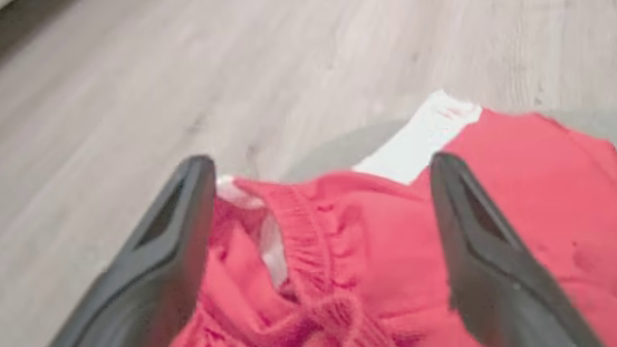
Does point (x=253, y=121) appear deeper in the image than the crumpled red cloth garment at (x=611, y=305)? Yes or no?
Yes.
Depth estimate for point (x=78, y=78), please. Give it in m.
1.402 m.
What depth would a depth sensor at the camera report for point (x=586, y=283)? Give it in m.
0.154 m.
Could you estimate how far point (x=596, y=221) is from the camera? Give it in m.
0.192 m.
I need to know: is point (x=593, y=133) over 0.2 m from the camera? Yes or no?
Yes.
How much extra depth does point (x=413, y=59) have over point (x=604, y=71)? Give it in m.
0.171 m.
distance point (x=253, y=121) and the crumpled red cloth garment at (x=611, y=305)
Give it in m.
0.923 m.
